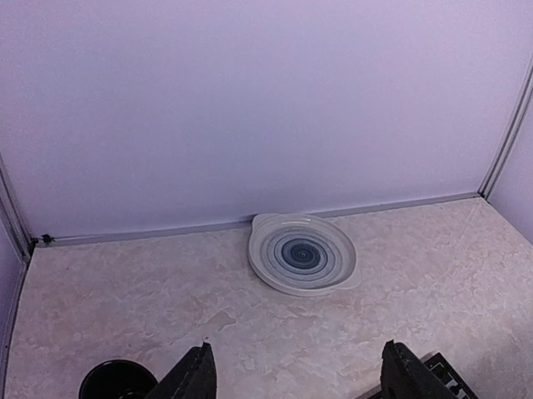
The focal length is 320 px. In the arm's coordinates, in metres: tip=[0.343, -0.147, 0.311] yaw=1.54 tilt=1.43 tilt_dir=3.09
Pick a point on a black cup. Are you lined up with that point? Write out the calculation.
Black cup: pixel (114, 387)
Where the gripper would land if it went straight down: below the image
Error right in the image ≈ -0.164 m
Error up in the image ≈ 0.067 m
Image right, in the arm's axes = (cos(yaw), sin(yaw)) = (cos(1.54), sin(1.54)) = (0.031, 1.000)
Image up, in the arm's axes = (-sin(yaw), cos(yaw)) = (-1.000, 0.031)
Move = error right × image right + error up × image up = -0.164 × (0.031, 1.000) + 0.067 × (-1.000, 0.031) = (-0.072, -0.162) m
Goal = tip + move = (0.343, -0.147) + (-0.072, -0.162) = (0.271, -0.309) m
Distance to move = √((-0.072)² + (-0.162)²) = 0.177 m
Lined up (within 0.02 m)? 0.177 ≥ 0.02, so no
